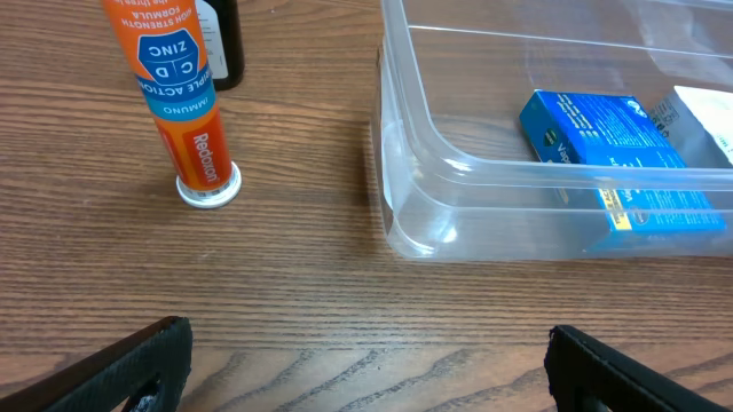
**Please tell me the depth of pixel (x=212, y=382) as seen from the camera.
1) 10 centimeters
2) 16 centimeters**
2

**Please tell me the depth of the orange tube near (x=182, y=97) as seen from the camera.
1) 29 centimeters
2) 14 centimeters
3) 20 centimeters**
2

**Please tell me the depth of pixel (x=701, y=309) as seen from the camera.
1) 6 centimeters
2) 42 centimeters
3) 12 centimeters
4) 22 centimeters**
4

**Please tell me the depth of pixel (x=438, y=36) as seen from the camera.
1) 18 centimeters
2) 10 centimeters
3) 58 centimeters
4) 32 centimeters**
4

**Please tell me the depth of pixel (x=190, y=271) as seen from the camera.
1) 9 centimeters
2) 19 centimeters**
2

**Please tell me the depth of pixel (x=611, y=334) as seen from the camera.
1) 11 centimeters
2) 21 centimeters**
2

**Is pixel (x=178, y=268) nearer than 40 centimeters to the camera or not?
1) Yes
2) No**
1

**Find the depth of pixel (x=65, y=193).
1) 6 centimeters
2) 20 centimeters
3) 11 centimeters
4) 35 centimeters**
2

